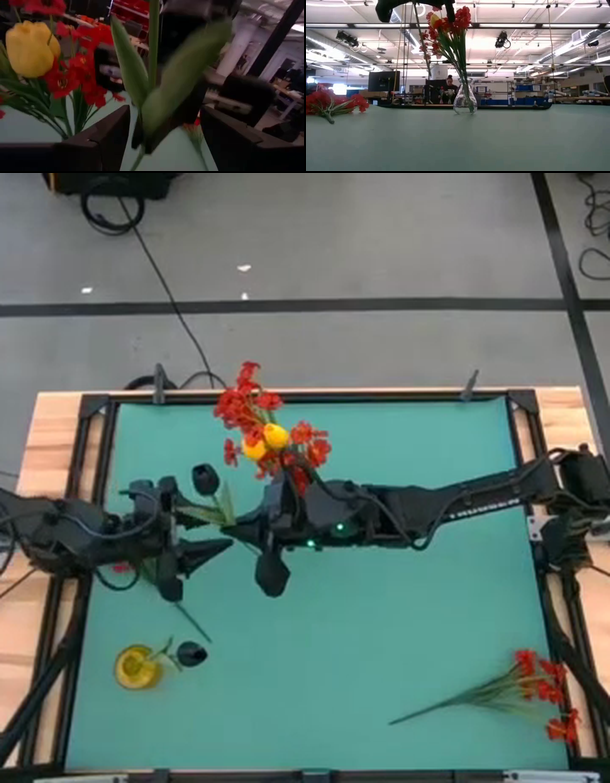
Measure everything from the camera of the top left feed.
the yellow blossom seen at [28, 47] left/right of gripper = Left.
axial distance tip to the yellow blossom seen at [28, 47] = 0.036 metres.
